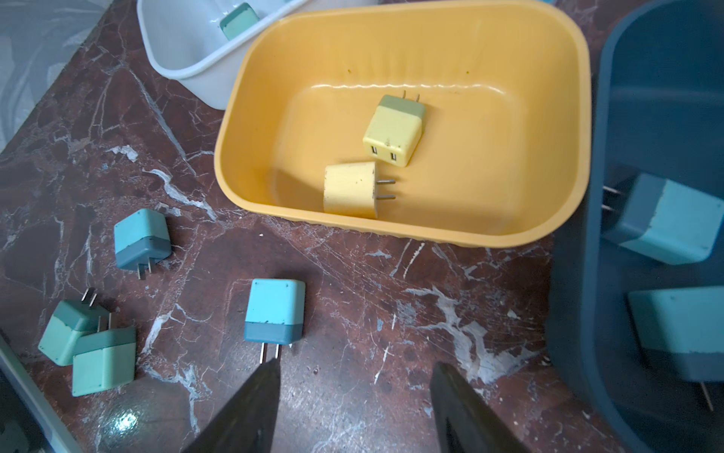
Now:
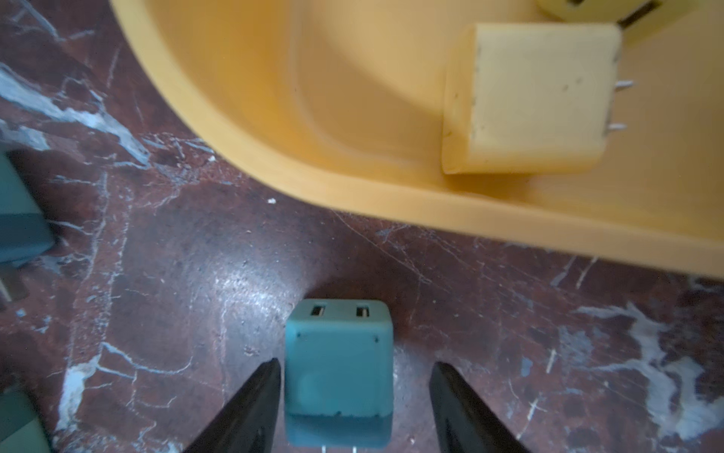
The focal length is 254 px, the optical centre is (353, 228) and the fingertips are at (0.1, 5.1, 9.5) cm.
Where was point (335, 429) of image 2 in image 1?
[265, 329]
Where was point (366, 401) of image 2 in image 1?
[279, 316]
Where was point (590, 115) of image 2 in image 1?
[366, 191]
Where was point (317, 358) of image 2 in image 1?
[261, 294]
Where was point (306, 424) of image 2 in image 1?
[252, 326]
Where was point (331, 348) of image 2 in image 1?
[268, 289]
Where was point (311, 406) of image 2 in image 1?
[255, 317]
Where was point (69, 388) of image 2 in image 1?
[154, 328]
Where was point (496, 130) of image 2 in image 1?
[332, 197]
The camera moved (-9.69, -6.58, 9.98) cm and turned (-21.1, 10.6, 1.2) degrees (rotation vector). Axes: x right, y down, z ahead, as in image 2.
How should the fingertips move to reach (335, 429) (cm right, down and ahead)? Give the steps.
Match in image 1: (265, 329)
Lens distortion: small
Without the rotation = (265, 329) rotated by (21.1, -10.6, -1.2) degrees = (218, 237)
Parallax in y = 237 - 429 = -192 px
Pixels from centre = 237 - 228 = 9 px
Depth = (focal length * move down - pixels from centre * move ahead) / parallax = (254 * (-6.58) - 9 * 9.98) / (-192) = (-1671.32 - 89.82) / (-192) = -1761.14 / (-192) = 9.2 cm
Right of the camera ≈ -0.6 cm
Down from the camera ≈ 6.8 cm
From the fingertips = (right, down, depth) - fingertips = (-0.6, 6.8, 9.2) - (0.1, 5.1, 9.5) = (-0.7, 1.7, -0.3) cm
Between the fingers? maybe
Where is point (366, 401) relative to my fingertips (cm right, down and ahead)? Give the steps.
Match in image 1: (279, 316)
Lens distortion: small
Without the rotation = (279, 316) rotated by (21.1, -10.6, -1.2) degrees = (231, 224)
Parallax in y = 224 - 401 = -177 px
Pixels from centre = 224 - 228 = -4 px
Depth = (focal length * move down - pixels from centre * move ahead) / parallax = (254 * (-6.58) - (-4) * 9.98) / (-177) = (-1671.32 - (-39.92)) / (-177) = -1631.4 / (-177) = 9.2 cm
Right of the camera ≈ 0.5 cm
Down from the camera ≈ 5.9 cm
From the fingertips = (right, down, depth) - fingertips = (0.5, 5.9, 9.2) - (0.1, 5.1, 9.5) = (0.4, 0.8, -0.3) cm
Between the fingers? yes
